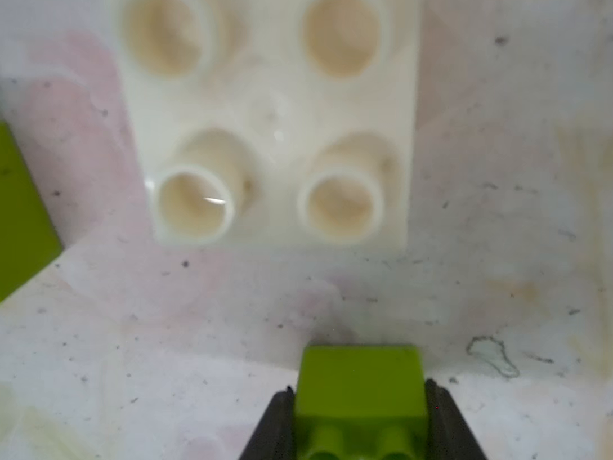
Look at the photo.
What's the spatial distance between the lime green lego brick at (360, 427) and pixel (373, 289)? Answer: approx. 2.9 cm
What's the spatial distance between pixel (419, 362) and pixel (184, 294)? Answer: approx. 6.4 cm
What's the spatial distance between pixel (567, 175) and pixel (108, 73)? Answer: approx. 10.1 cm
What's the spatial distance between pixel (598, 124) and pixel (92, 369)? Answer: approx. 14.5 cm
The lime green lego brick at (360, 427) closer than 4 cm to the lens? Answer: no
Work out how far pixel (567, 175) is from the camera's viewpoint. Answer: approx. 7.8 cm
